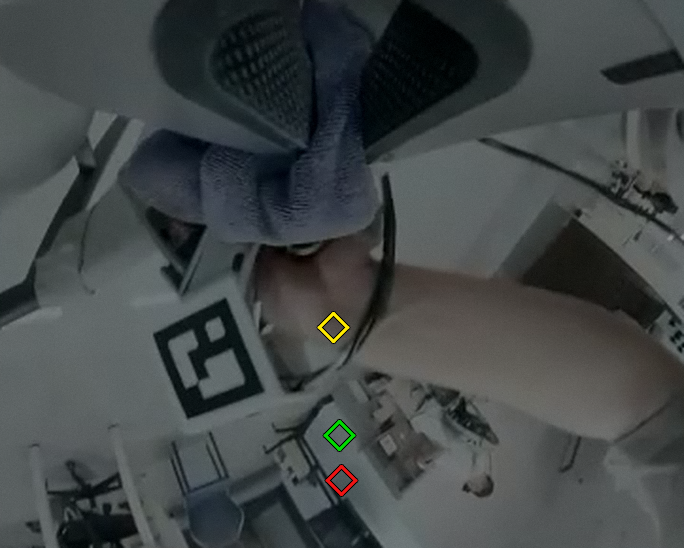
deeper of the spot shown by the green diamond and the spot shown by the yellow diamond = spot shown by the green diamond
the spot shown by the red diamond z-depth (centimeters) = 289
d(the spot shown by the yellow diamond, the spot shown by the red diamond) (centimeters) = 362
